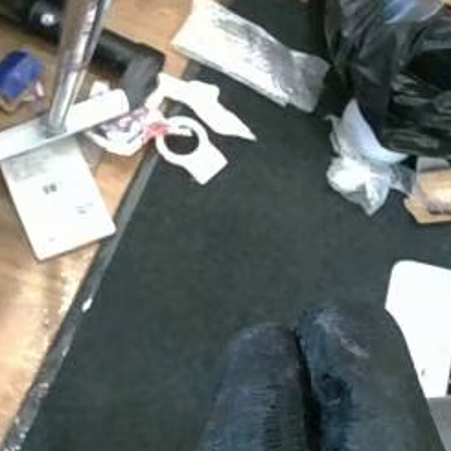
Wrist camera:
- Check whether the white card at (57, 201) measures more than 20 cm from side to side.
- No
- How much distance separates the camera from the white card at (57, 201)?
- 85.4 cm
